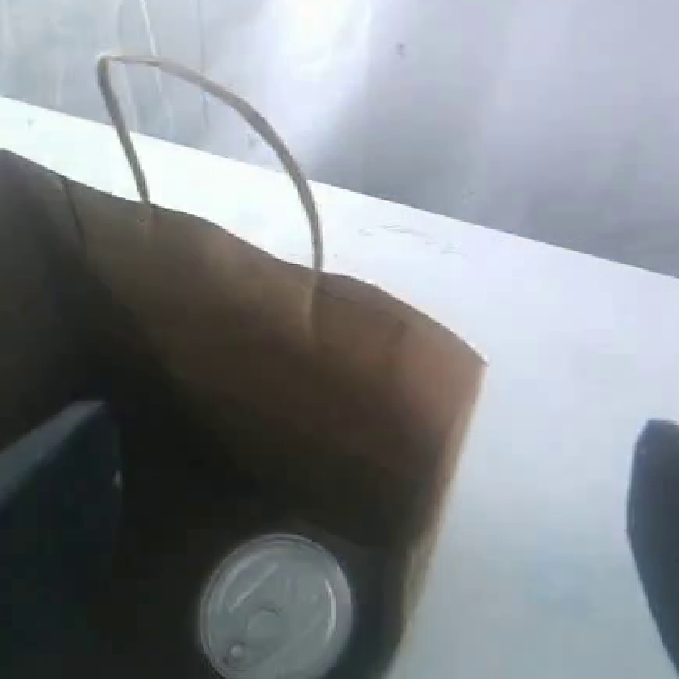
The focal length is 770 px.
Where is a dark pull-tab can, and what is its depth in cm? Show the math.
Position in the image: (275, 609)
Endpoints: (199, 605), (351, 605)
Apparent size = 351 - 199 = 152 px
True size ≈ 8.9 cm
Distance from the camera = focal length * true size / apparent size = 770 * 8.9 / 152 = 45.1 cm
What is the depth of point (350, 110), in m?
0.716
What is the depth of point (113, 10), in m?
0.716
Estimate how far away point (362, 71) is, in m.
0.678
